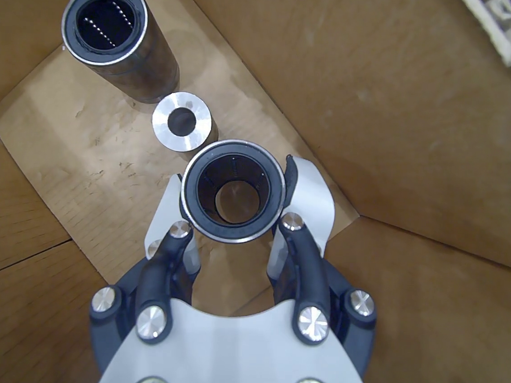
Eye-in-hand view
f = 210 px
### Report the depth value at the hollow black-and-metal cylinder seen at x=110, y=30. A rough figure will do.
13 centimetres

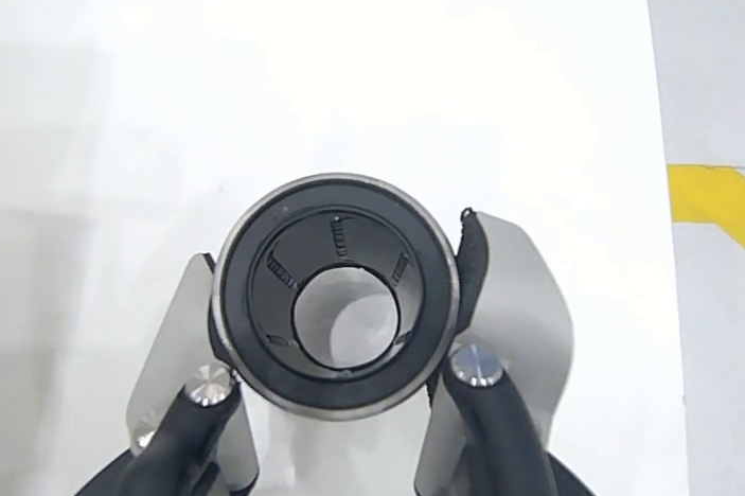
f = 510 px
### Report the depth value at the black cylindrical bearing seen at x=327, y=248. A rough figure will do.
12 centimetres

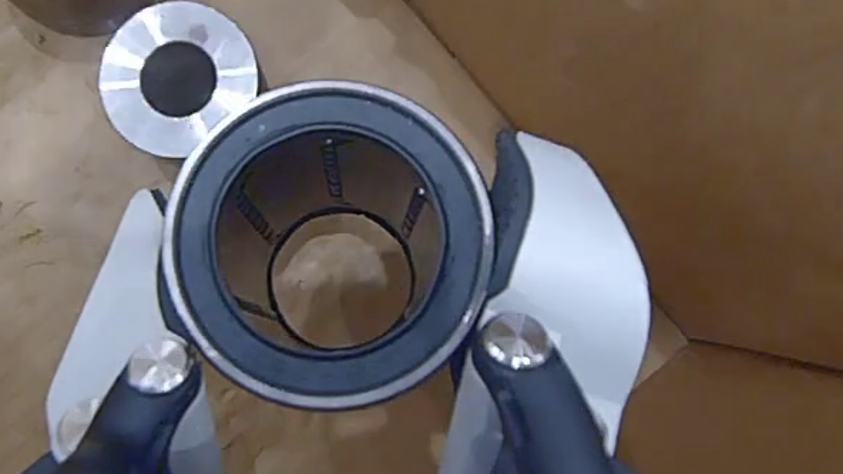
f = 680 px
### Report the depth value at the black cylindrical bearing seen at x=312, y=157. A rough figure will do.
11 centimetres

